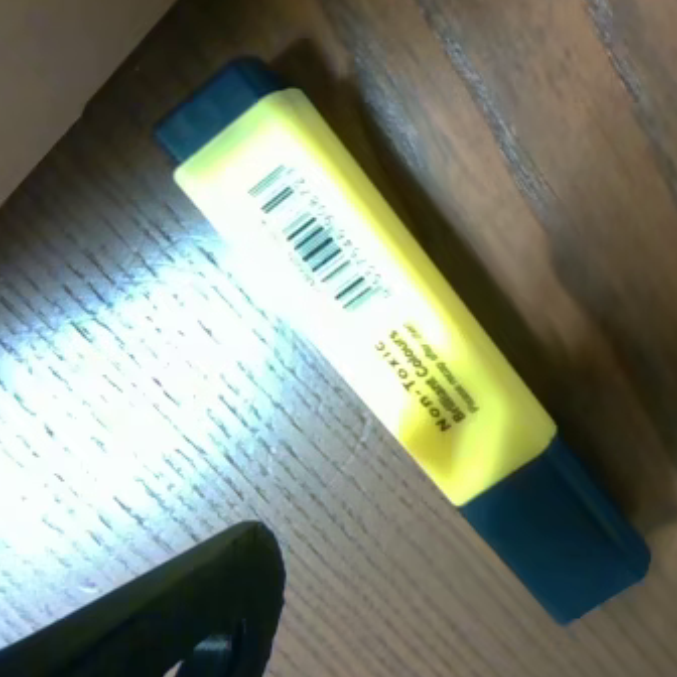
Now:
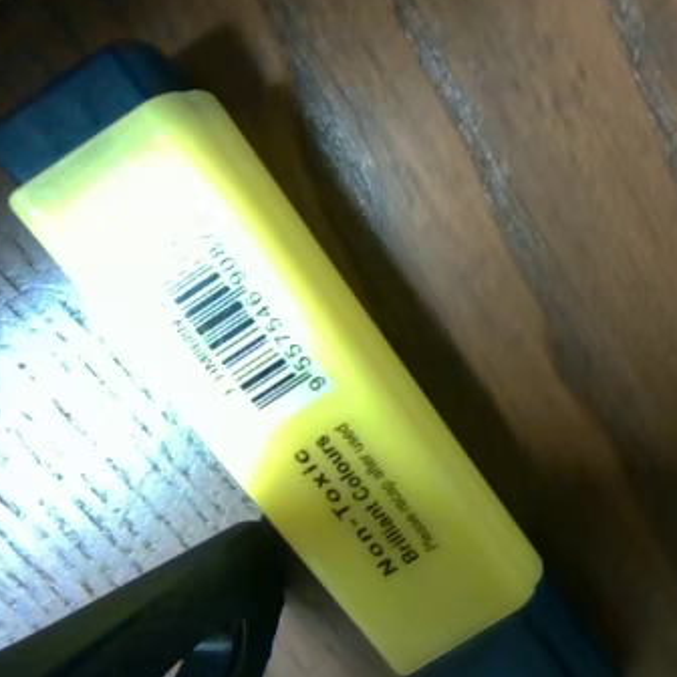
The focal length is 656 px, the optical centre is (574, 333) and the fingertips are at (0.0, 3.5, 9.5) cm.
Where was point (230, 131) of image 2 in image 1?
[315, 116]
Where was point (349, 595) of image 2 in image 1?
[416, 447]
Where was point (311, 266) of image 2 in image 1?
[378, 210]
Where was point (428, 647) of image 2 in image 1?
[475, 484]
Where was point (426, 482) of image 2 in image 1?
[467, 362]
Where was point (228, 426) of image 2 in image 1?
[327, 327]
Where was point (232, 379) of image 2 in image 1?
[328, 292]
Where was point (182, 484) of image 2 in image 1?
[291, 379]
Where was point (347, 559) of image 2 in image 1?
[414, 420]
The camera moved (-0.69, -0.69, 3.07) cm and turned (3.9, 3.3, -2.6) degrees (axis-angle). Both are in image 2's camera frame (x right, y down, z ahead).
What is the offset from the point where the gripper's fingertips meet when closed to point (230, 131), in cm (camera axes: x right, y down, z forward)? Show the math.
In image 1: (315, 116)
Lens distortion: small
Without the rotation = (315, 116) rotated by (-3.9, -3.3, 2.6) degrees = (285, 148)
Shift in x = 285 - 230 = 55 px
Pixels from centre = 285 - 574 = -289 px
Depth = (focal length * move right - pixels from centre * move ahead) / shift = (656 * (-0.69) - (-289) * 3.07) / 55 = (-452.64 - (-887.23)) / 55 = 434.59 / 55 = 7.9 cm
Right of the camera = (x - centre x) * depth / focal length = (230 - 574) * 7.9 / 656 = -4.1 cm
Down from the camera = (y - centre y) * depth / focal length = (131 - 333) * 7.9 / 656 = -2.4 cm
From the fingertips = (right, down, depth) - fingertips = (-4.1, -2.4, 7.9) - (0.0, 3.5, 9.5) = (-4.1, -5.9, -1.6) cm
If I closed now, would that point be between the fingertips? no
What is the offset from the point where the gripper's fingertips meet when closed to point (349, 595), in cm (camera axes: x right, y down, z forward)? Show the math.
In image 1: (416, 447)
Lens distortion: small
Without the rotation = (416, 447) rotated by (-3.9, -3.3, 2.6) degrees = (367, 487)
Shift in y = 487 - 595 = -108 px
Pixels from centre = 487 - 333 = 154 px
Depth = (focal length * move down - pixels from centre * move ahead) / shift = (656 * (-0.69) - 154 * 3.07) / (-108) = (-452.64 - 472.78) / (-108) = -925.42 / (-108) = 8.6 cm
Right of the camera = (x - centre x) * depth / focal length = (349 - 574) * 8.6 / 656 = -2.9 cm
Down from the camera = (y - centre y) * depth / focal length = (595 - 333) * 8.6 / 656 = 3.4 cm
From the fingertips = (right, down, depth) - fingertips = (-2.9, 3.4, 8.6) - (0.0, 3.5, 9.5) = (-2.9, -0.1, -0.9) cm
If I closed now, would that point be between the fingertips? maybe
